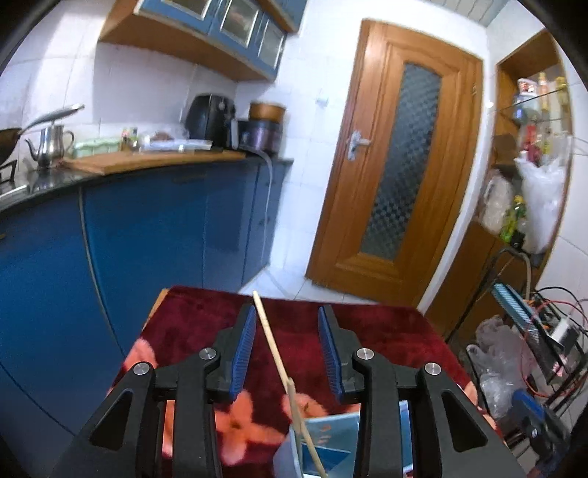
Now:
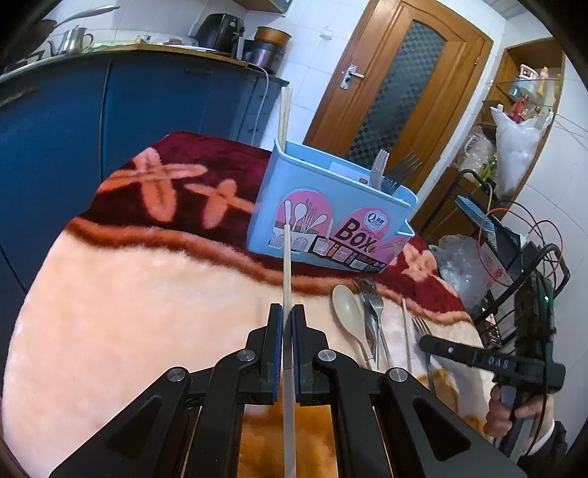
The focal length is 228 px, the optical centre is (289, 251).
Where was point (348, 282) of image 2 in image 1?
out of view
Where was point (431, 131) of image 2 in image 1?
[447, 185]
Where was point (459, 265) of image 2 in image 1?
[500, 369]
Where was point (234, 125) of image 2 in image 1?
[242, 223]
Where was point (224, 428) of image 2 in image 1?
on the gripper
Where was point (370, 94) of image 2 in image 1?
[379, 160]
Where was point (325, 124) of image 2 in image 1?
[338, 203]
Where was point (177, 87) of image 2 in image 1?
[168, 203]
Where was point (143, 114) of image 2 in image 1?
[135, 242]
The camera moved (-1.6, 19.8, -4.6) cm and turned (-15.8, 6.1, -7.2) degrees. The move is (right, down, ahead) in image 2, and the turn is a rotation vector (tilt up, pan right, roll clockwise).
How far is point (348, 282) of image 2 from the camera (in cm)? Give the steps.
Same point in image 1: out of view, so can't triangulate
Estimated depth ≈ 24.5 cm
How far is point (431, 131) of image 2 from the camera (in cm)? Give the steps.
Same point in image 1: (447, 185)
Lens distortion: too large to triangulate
Estimated depth ≈ 109.6 cm
